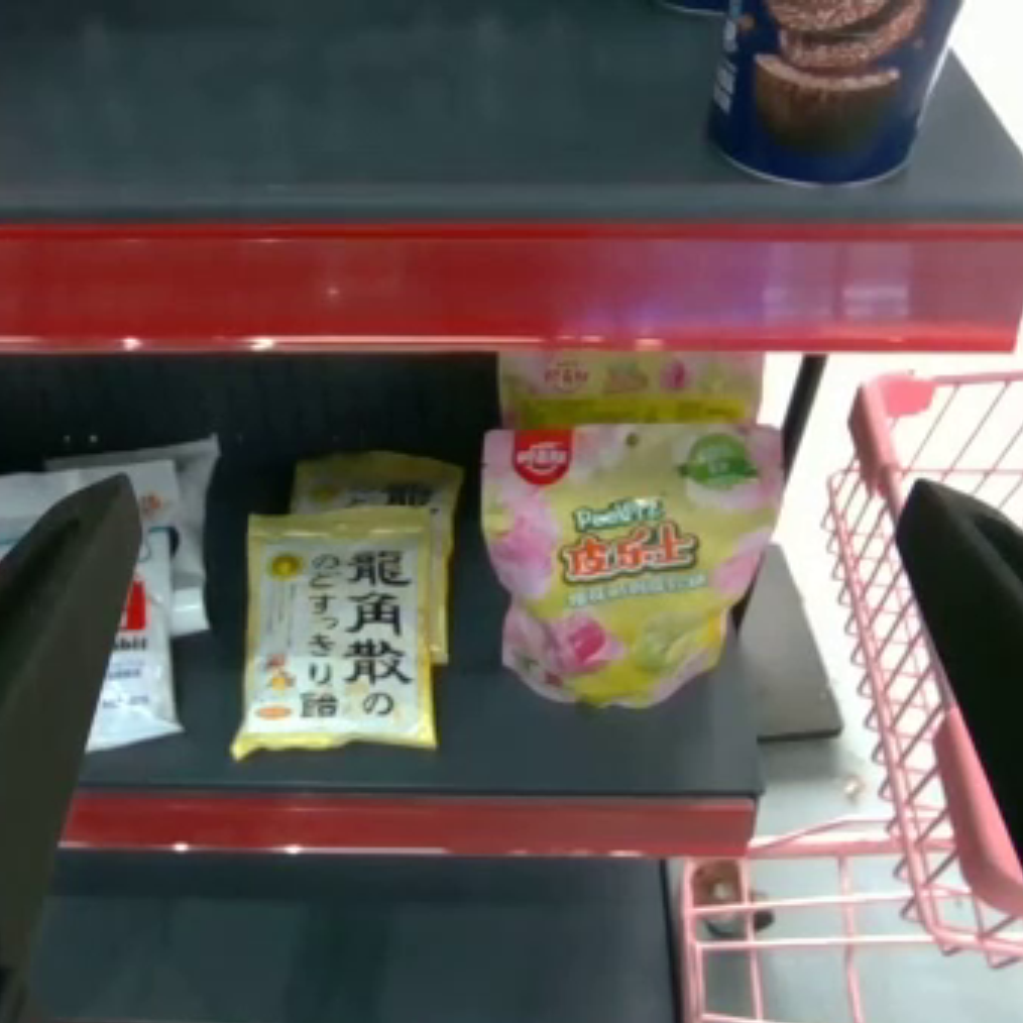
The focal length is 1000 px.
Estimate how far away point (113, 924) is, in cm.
101.1
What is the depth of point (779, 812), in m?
1.217
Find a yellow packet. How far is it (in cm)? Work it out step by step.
Pixel: (337, 691)
Opposite edges: (250, 633), (426, 630)
Size in the image = √((426 - 250)² + (633 - 630)²) = 176 px
True size ≈ 12.2 cm
Distance = focal length × true size / size in the image = 1000 × 12.2 / 176 = 69.3 cm
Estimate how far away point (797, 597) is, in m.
1.371
